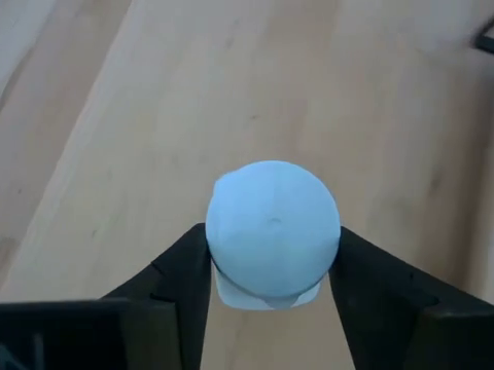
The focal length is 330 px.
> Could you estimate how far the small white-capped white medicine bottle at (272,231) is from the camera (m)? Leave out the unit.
0.091
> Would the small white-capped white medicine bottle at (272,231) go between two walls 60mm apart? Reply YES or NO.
YES
